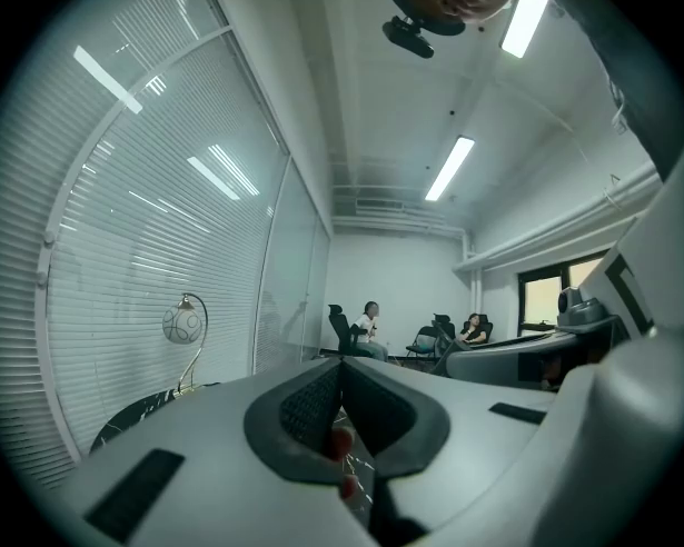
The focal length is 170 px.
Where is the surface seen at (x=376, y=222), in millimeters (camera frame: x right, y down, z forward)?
(676, -994, 3170)

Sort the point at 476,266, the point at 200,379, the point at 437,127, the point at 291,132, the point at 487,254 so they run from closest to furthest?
the point at 200,379 < the point at 291,132 < the point at 437,127 < the point at 487,254 < the point at 476,266

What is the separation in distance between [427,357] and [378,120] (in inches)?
155.49

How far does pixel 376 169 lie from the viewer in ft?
8.769

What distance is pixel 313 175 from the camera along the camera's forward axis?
1.936 meters

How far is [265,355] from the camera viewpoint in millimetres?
1154

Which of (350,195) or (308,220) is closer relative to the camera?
(308,220)

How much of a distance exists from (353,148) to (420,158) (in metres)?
1.115

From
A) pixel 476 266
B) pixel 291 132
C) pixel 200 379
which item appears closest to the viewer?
pixel 200 379

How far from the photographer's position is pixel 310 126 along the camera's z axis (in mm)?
1617

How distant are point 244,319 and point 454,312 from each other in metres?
3.586

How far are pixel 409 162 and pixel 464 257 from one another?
2.066 metres

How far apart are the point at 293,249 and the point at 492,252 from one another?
295.1cm

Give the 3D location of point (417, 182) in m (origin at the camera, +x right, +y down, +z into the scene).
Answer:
(1.422, -1.708, 2.768)

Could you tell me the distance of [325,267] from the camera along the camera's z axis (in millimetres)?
3122

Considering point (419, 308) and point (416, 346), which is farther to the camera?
point (419, 308)

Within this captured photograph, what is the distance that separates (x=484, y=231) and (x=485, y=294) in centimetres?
125.0

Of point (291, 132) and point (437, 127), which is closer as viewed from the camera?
point (291, 132)

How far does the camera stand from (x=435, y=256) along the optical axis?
10.722ft

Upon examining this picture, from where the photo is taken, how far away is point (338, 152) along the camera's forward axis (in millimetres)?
2492

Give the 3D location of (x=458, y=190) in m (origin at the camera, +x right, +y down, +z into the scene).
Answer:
(2.231, -1.583, 2.627)

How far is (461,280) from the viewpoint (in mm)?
3129

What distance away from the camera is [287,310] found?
1.565 m
